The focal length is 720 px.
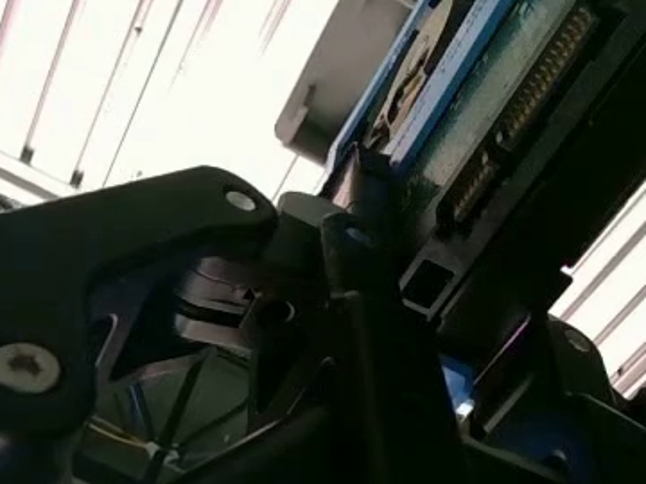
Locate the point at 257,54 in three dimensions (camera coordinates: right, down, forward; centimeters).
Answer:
(-4.5, -13.1, 50.7)

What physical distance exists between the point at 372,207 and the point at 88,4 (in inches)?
16.91

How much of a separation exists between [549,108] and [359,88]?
15.88 inches

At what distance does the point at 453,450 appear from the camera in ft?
0.253

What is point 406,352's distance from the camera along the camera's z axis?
0.294 feet

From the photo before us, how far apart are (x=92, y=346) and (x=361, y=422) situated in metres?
0.030

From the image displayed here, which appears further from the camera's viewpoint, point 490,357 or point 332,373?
point 490,357

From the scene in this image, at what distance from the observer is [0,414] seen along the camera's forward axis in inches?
2.57

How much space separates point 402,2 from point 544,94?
1.152ft

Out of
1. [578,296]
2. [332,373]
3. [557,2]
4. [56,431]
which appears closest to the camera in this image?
[56,431]

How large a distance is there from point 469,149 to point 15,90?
0.498 m

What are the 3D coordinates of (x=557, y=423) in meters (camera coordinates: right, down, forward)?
(0.035, 0.027, 0.103)

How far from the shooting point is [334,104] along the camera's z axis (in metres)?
0.509

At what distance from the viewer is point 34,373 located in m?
0.070

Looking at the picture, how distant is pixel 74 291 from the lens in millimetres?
82

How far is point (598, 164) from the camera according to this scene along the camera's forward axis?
4.26 inches

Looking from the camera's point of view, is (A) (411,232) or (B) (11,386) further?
(A) (411,232)

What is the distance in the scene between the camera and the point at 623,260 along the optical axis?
0.553m

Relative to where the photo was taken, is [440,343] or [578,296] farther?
[578,296]

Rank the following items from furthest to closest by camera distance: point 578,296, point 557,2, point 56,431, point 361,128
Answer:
point 578,296 > point 361,128 > point 557,2 > point 56,431

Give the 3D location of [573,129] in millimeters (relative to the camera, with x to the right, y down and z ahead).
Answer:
(38, -17, 107)

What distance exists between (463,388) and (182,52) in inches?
17.14

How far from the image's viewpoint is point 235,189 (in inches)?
4.52
